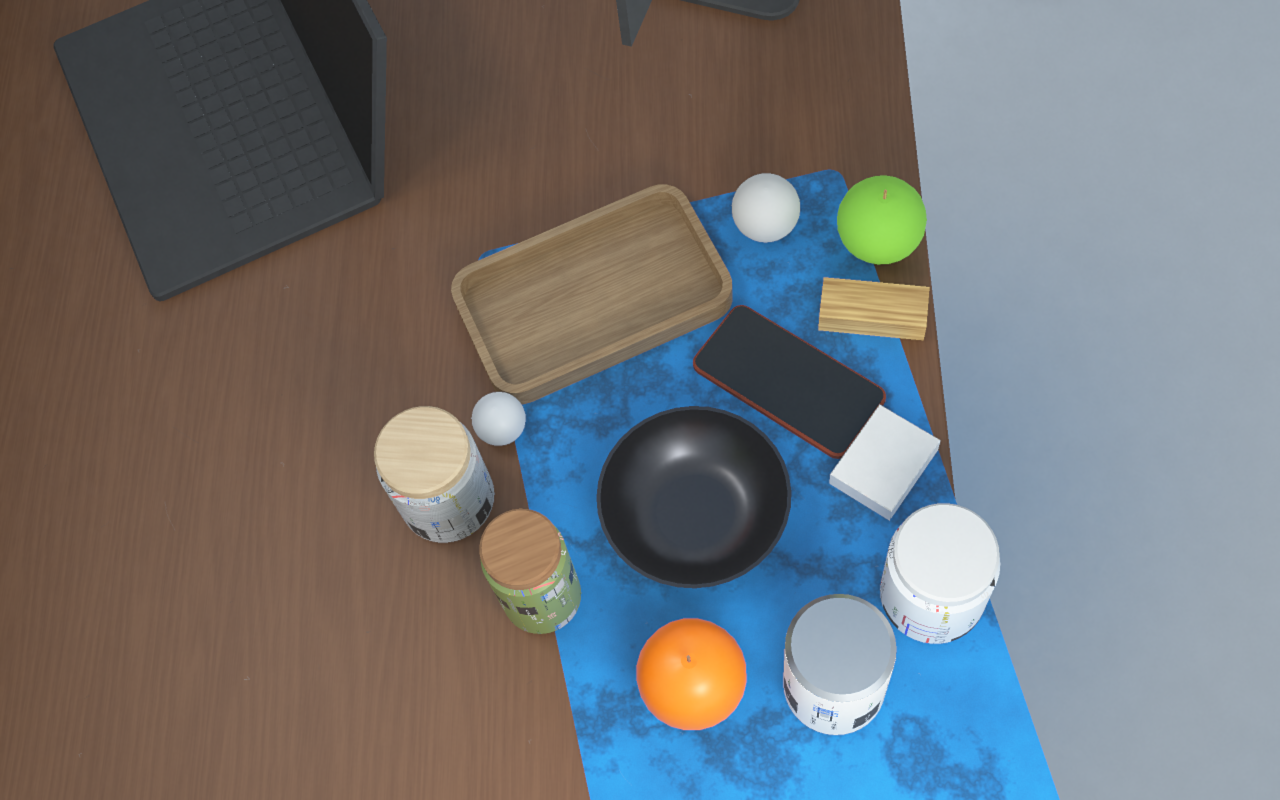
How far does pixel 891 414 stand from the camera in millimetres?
1146

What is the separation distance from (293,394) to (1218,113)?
1501 millimetres

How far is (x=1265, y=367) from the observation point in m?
1.96

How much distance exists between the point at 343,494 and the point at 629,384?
24.6cm

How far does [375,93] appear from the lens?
1.17 meters

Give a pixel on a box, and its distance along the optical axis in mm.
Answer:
(884, 462), 1130 mm

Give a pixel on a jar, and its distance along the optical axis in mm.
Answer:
(434, 474), 1063 mm

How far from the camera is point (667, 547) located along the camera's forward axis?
1132mm

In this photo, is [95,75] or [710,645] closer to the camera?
[710,645]

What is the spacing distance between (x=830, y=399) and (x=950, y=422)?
2.729 ft

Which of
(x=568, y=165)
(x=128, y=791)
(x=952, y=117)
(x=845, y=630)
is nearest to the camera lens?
(x=845, y=630)

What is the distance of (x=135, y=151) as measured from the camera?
4.334ft

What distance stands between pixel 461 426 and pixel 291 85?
44.0cm

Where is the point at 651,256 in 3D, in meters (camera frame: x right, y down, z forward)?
(0.010, -0.121, 1.243)

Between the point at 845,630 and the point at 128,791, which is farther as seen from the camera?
the point at 128,791

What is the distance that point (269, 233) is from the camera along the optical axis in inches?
50.12

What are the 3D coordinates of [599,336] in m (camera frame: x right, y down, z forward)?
(-0.033, -0.052, 1.215)

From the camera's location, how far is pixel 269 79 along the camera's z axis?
1342mm

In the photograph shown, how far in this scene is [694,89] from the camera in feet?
4.32
